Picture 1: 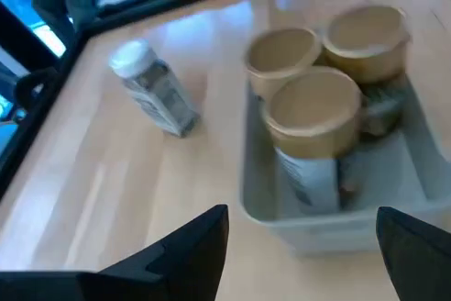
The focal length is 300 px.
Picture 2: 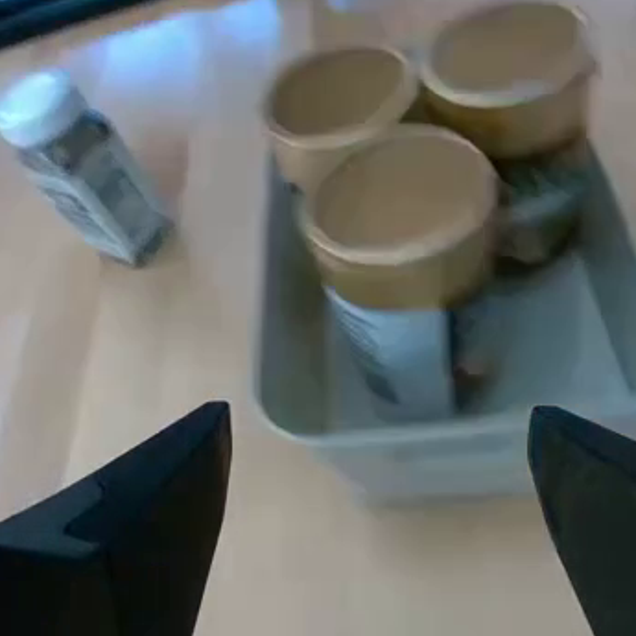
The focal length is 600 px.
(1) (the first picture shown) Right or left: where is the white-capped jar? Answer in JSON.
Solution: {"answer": "left"}
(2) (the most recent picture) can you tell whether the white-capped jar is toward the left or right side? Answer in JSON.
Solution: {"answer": "left"}
